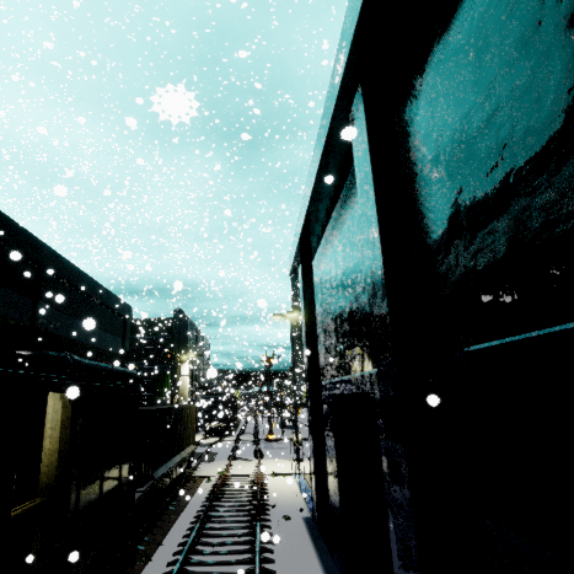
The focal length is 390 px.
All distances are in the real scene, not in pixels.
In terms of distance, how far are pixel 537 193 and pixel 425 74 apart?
3.07 m

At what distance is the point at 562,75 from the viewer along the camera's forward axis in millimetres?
3400

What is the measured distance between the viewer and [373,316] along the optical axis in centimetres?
694

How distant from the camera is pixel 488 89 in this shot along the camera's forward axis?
172 inches

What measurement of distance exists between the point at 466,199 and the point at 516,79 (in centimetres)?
132

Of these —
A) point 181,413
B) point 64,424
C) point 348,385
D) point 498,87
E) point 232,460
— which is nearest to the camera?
point 498,87

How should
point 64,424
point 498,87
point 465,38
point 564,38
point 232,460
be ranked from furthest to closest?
point 232,460, point 64,424, point 465,38, point 498,87, point 564,38

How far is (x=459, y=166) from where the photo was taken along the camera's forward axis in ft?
16.4

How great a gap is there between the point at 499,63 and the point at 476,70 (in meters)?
0.44

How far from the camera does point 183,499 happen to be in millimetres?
18136

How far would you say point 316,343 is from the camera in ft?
52.4

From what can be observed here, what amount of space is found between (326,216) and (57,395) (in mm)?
10410

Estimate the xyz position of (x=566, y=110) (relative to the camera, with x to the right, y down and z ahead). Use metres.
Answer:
(2.23, -1.42, 3.37)

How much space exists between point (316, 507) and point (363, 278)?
966 centimetres

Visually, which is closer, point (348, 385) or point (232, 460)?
point (348, 385)

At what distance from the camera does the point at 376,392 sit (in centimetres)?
852

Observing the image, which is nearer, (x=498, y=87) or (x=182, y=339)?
(x=498, y=87)

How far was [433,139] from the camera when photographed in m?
5.66

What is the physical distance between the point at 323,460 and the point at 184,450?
407 inches

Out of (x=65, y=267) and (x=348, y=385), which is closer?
(x=348, y=385)

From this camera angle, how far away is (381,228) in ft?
21.3

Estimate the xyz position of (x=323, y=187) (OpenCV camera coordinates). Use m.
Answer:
(0.98, -2.72, 10.88)

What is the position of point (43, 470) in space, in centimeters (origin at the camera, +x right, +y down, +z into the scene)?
(-752, 566, 1153)
